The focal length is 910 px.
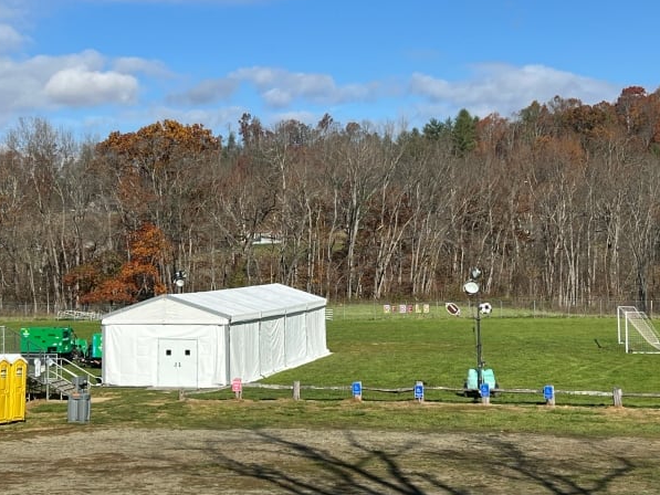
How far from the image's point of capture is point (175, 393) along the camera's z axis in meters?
33.8

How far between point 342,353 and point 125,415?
22.2m

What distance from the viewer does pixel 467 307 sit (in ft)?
262

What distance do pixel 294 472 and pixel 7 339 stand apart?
36158 mm

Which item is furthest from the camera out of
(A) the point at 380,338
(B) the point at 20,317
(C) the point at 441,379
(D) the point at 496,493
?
(B) the point at 20,317

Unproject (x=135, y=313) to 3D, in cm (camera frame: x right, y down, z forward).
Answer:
(-789, 267, 3645)

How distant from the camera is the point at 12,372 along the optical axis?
27.9 metres

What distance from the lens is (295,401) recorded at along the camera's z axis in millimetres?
30990

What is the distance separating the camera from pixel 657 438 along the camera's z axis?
23983mm

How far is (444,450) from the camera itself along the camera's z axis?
22.2 m

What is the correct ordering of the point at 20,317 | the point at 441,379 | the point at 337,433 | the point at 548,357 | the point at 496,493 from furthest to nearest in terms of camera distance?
the point at 20,317, the point at 548,357, the point at 441,379, the point at 337,433, the point at 496,493

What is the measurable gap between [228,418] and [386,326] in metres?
39.3

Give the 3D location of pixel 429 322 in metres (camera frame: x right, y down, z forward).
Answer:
(7.67, 5.77, 70.24)

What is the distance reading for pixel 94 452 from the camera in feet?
71.7

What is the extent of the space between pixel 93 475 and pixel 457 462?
26.2 ft

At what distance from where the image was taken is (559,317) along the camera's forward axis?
75172mm

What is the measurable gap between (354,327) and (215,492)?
49572mm

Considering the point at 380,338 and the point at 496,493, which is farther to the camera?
the point at 380,338

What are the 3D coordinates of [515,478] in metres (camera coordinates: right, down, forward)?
(3.79, 4.74, 18.69)

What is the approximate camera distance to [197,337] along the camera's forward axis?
35.7m

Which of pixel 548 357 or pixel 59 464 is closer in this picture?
pixel 59 464

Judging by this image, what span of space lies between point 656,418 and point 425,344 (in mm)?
26005

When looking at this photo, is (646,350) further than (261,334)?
Yes
